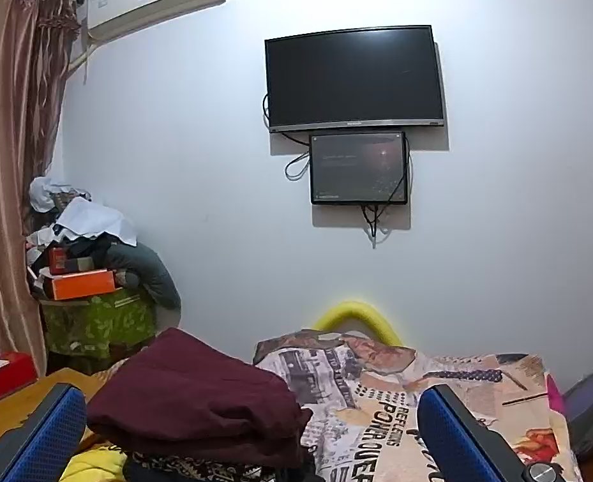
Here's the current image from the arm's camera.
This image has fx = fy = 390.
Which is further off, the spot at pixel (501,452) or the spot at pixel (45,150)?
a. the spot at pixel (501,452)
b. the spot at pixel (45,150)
b.
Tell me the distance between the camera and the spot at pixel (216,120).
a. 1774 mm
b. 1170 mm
a.
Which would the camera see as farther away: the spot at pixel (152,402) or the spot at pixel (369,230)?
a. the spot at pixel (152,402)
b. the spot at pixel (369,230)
b.
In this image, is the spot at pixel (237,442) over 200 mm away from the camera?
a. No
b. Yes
b.
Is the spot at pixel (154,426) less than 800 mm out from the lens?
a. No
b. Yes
b.
